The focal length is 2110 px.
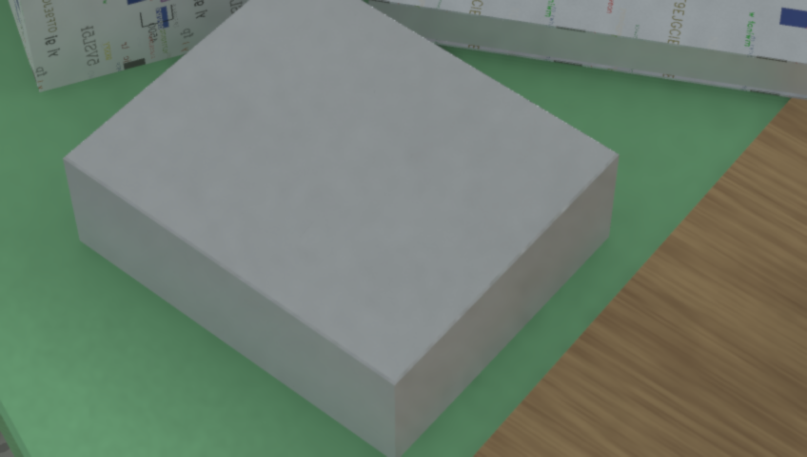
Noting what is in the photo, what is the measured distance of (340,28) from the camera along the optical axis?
0.767 meters

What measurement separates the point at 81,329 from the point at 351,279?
0.359 ft

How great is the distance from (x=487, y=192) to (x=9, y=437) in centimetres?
18.6

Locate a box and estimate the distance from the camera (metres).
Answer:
[344, 207], 0.716 metres

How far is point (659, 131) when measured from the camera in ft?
2.625

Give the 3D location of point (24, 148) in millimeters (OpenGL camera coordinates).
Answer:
(-143, 30, -796)

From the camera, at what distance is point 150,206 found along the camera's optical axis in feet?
2.351

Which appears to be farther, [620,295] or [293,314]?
[620,295]

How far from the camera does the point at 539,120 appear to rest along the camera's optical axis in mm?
740

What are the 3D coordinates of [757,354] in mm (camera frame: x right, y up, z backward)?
(124, -44, -736)

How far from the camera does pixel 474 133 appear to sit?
0.736m

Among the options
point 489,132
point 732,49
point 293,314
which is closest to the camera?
point 293,314

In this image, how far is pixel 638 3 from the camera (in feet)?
2.659

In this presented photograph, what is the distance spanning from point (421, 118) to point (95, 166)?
0.115 metres

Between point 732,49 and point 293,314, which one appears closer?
point 293,314

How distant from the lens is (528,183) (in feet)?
2.370

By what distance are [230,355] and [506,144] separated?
12.2 centimetres

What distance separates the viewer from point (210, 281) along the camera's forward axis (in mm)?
715
